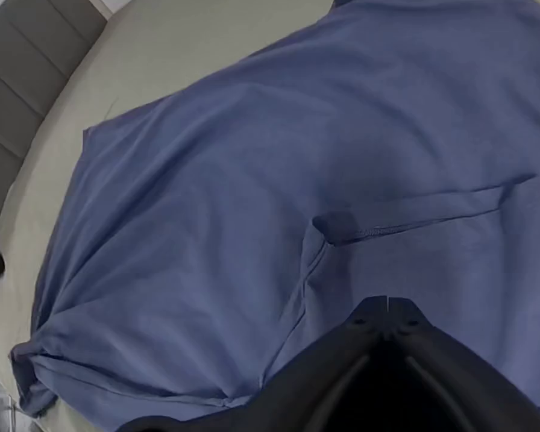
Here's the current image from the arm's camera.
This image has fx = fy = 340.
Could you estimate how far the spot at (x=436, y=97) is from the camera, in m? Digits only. 0.207
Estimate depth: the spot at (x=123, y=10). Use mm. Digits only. 1019
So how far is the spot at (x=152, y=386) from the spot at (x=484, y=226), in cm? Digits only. 26.3
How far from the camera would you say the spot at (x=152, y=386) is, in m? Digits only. 0.249
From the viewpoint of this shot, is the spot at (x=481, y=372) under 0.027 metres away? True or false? false
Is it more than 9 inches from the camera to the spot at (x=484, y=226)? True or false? false
